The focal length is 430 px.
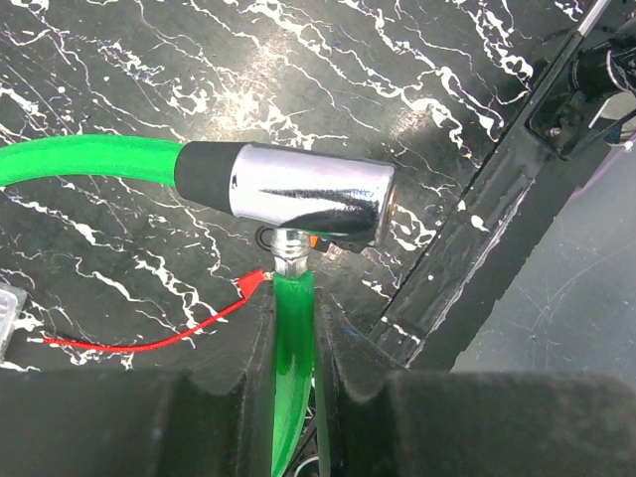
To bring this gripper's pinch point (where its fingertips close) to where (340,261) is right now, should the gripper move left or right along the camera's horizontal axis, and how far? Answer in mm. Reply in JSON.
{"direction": "right", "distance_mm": 35}

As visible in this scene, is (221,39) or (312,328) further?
(221,39)

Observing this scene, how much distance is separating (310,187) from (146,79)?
0.437m

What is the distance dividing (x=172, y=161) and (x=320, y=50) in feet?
1.404

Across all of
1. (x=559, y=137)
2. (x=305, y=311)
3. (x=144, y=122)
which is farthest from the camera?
(x=559, y=137)

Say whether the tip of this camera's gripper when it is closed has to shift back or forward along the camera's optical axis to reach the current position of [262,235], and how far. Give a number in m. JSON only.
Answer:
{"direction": "forward", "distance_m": 0.349}

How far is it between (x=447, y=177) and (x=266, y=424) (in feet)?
1.588

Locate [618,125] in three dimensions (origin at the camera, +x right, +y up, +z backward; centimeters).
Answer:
(37.6, 14.1, -54.8)

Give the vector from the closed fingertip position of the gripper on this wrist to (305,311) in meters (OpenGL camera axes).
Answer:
(0.005, -0.002, 0.026)

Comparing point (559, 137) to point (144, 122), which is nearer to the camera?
point (144, 122)

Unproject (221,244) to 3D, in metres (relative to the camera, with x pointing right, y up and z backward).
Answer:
(-0.113, -0.008, -0.496)

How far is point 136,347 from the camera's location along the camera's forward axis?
49.0cm

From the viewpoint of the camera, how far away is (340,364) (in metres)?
0.079

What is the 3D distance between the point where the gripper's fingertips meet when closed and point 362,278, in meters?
0.385

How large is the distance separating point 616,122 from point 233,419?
2.117 ft

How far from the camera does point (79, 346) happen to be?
481 millimetres

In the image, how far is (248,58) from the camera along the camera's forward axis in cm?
47.8

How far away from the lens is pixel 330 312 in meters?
0.113

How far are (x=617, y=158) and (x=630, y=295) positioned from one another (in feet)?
0.612

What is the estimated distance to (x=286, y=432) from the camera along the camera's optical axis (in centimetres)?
14.1

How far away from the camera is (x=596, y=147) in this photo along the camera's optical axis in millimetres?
559

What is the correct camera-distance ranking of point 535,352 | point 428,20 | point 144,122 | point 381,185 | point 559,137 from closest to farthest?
1. point 381,185
2. point 144,122
3. point 428,20
4. point 559,137
5. point 535,352

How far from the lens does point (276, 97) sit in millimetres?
488

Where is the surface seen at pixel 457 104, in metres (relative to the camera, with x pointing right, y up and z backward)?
(0.168, 0.161, -0.523)

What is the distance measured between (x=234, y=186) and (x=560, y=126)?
556mm

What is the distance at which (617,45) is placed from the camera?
45.3 cm

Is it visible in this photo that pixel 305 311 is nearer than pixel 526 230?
Yes
